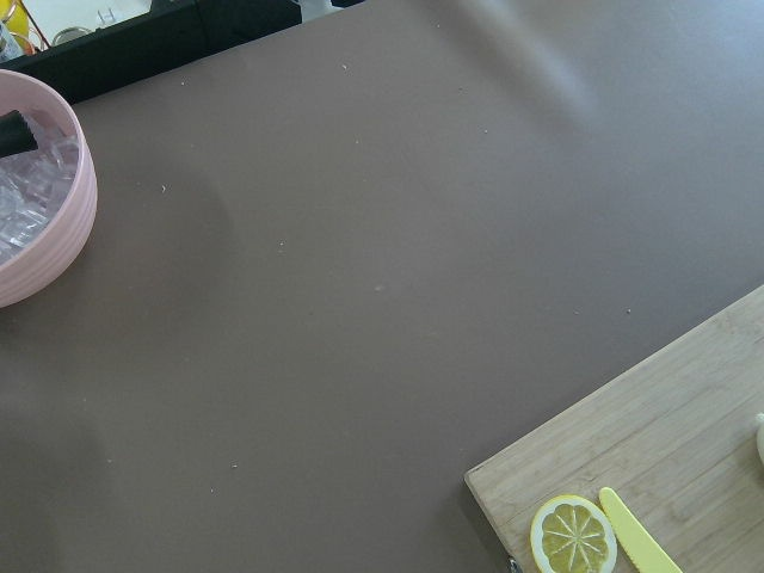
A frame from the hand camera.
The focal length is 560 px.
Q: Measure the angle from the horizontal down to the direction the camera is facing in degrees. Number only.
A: 66
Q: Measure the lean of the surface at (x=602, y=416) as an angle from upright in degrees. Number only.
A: 89
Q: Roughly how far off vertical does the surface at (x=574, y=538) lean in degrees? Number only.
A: 85
